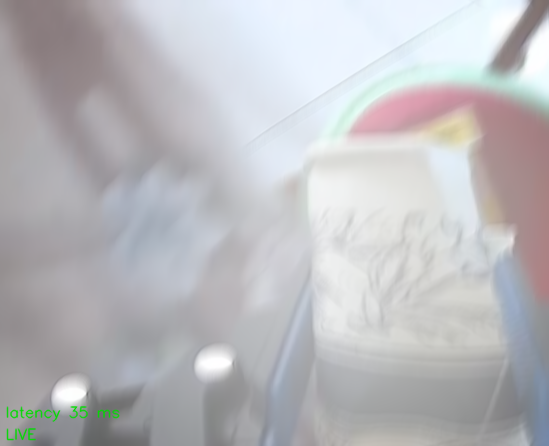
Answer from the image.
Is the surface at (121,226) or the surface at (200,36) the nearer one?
The surface at (121,226)
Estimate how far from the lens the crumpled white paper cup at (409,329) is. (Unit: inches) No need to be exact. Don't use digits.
Four inches
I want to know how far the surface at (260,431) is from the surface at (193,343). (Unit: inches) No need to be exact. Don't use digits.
Six inches
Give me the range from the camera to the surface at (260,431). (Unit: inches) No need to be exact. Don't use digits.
Three inches
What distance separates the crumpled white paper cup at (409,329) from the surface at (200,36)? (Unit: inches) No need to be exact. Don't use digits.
Forty-seven inches
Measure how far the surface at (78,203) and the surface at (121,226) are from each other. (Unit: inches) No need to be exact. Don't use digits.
One inch
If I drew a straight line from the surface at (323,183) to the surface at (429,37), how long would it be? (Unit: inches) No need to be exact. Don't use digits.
Forty-nine inches
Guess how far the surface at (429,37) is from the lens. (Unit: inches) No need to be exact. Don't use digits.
Forty-seven inches
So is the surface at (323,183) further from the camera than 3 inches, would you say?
Yes
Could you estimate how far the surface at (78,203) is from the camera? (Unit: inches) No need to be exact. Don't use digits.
Nine inches
